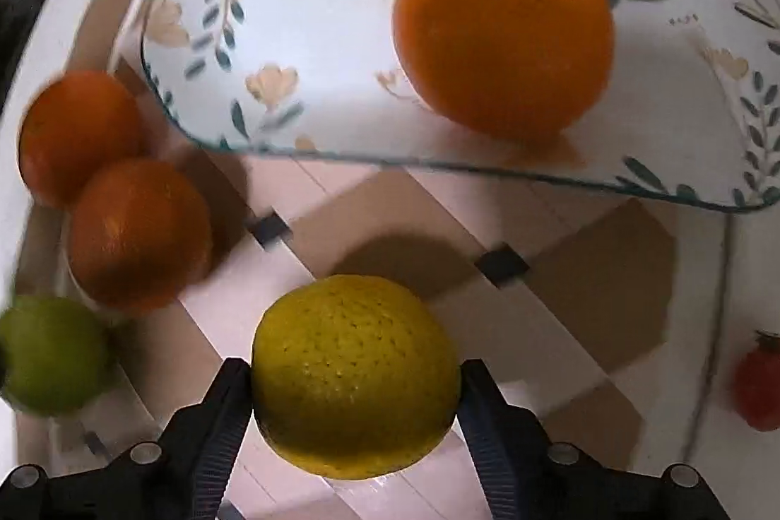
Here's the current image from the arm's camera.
[request] From the camera's view, which side of the orange located at 502,22 faces away from the lemon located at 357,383, left or right, so a sideways reach there won't hit the lemon?
[reply] Right.
[request] Suppose the lemon gets towed away from the orange located at 502,22. Which side of the lemon is at the back, left or right?
[reply] Right.
